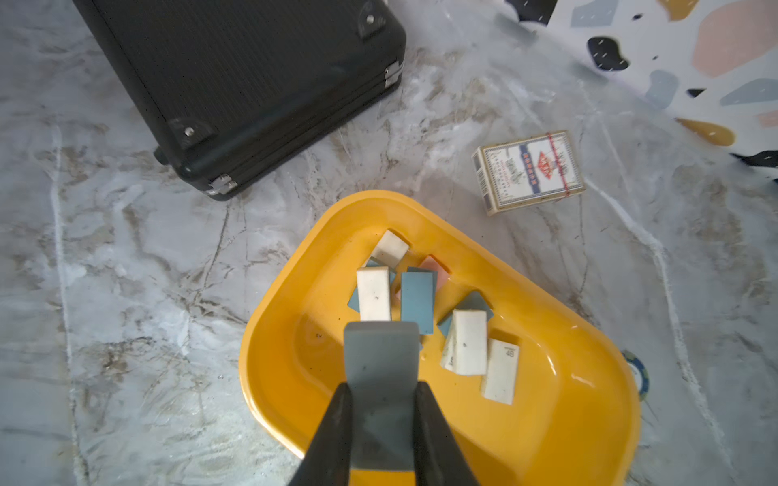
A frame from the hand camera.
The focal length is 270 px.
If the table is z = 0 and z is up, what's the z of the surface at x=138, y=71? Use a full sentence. Relative to the table, the height of the surface at x=138, y=71 is 5.8 cm.
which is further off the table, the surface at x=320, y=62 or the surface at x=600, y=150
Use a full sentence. Of the surface at x=320, y=62 and the surface at x=600, y=150, the surface at x=320, y=62 is higher.
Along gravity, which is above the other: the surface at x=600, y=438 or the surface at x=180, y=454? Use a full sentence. The one that's higher is the surface at x=600, y=438.
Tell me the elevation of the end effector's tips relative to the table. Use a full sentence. To bring its tips level with the table, the hand must descend 14.4 cm.
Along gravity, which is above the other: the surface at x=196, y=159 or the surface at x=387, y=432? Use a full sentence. The one that's higher is the surface at x=387, y=432.
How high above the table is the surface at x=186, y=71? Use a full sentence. The surface at x=186, y=71 is 6.0 cm above the table.
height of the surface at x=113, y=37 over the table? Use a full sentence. Measured up from the table, the surface at x=113, y=37 is at 5.5 cm.
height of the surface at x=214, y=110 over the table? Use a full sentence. Relative to the table, the height of the surface at x=214, y=110 is 6.2 cm.
